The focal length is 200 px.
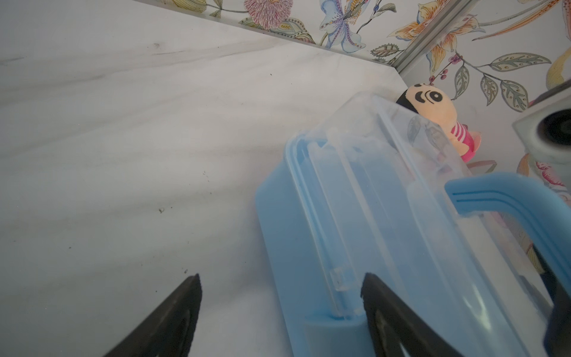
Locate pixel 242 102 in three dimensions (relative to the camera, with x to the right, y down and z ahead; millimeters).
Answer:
(-54, -89, 266)

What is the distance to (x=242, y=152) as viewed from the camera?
0.231 meters

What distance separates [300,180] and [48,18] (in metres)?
0.306

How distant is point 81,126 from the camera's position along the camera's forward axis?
0.569 ft

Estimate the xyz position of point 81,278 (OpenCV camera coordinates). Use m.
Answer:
(-0.135, 0.066, 0.134)

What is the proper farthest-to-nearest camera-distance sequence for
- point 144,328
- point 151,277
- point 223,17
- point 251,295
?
1. point 223,17
2. point 251,295
3. point 151,277
4. point 144,328

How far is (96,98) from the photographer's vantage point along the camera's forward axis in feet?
0.621

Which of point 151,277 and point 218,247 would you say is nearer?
point 151,277

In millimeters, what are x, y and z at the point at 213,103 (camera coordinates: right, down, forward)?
(-85, -81, 245)

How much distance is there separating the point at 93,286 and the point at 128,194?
64 millimetres

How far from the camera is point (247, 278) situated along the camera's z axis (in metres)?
0.176

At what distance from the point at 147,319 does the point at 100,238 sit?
118mm

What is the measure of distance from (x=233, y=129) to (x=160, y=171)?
0.091m

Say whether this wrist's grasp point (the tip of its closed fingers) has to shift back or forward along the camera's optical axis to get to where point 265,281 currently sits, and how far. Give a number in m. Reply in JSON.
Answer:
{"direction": "forward", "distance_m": 0.086}

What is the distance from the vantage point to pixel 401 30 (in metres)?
0.528

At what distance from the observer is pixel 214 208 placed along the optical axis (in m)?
0.190

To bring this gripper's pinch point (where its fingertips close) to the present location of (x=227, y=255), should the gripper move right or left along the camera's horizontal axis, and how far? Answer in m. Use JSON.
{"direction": "left", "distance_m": 0.049}

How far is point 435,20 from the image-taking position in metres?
0.527

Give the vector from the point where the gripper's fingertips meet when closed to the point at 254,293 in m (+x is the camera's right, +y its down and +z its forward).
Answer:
(-0.024, 0.046, 0.079)

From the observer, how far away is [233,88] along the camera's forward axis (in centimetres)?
27.0

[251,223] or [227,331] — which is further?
[251,223]

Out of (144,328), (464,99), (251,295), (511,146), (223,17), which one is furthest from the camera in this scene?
(464,99)

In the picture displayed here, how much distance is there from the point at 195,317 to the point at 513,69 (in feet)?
2.337

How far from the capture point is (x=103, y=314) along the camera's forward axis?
13.1 cm

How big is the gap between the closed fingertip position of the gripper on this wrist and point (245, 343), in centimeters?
10.0

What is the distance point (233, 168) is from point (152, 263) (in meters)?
0.104

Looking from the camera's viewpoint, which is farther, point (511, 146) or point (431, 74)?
point (431, 74)
